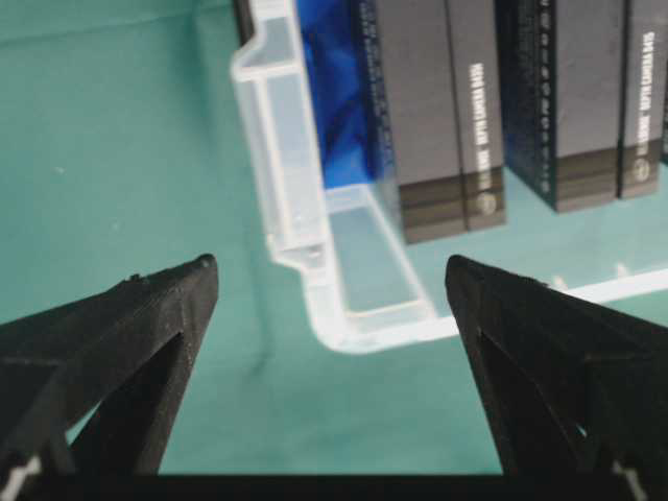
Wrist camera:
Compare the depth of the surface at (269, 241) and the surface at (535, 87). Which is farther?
the surface at (535, 87)
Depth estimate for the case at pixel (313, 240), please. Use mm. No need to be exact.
273 mm
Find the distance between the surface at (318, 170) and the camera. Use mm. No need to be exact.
259 mm
